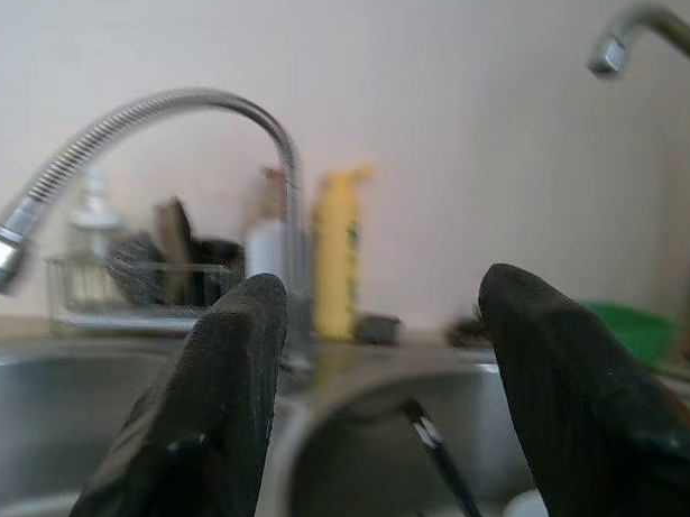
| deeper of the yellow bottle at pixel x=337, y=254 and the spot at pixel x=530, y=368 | the yellow bottle at pixel x=337, y=254 |
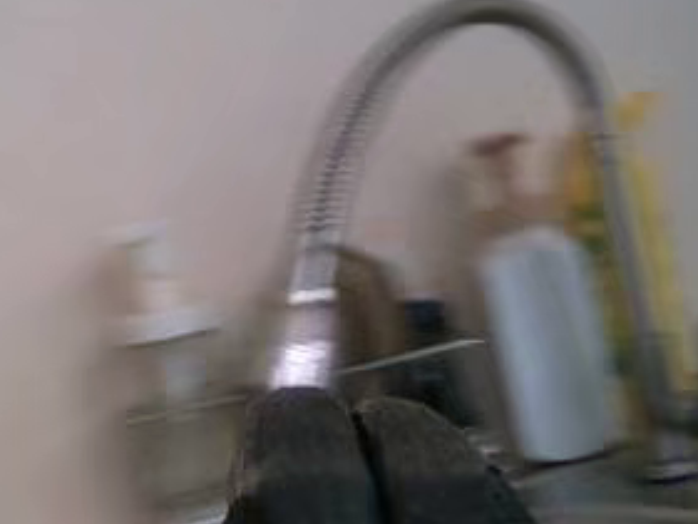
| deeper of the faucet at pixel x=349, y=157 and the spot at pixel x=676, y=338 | the spot at pixel x=676, y=338 |
